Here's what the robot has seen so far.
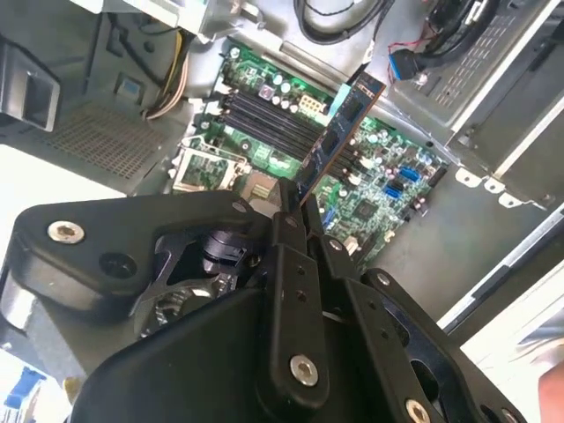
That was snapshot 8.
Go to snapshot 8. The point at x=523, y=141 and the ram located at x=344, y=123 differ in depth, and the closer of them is the ram located at x=344, y=123.
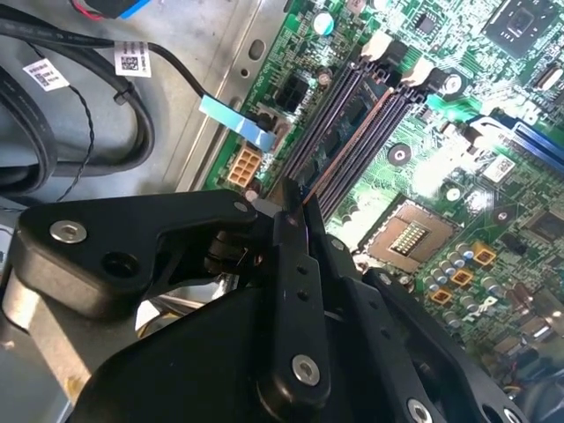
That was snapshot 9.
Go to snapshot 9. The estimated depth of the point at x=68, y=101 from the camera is 0.173 m.
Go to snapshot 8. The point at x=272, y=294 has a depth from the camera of 0.080 m.
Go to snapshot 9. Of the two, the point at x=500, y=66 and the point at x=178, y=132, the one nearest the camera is the point at x=500, y=66.
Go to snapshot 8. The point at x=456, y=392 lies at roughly 0.082 m from the camera.
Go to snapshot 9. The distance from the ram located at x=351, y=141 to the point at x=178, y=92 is 0.089 m.
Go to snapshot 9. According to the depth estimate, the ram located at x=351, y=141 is 0.163 m from the camera.
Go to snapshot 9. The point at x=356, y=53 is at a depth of 0.150 m.
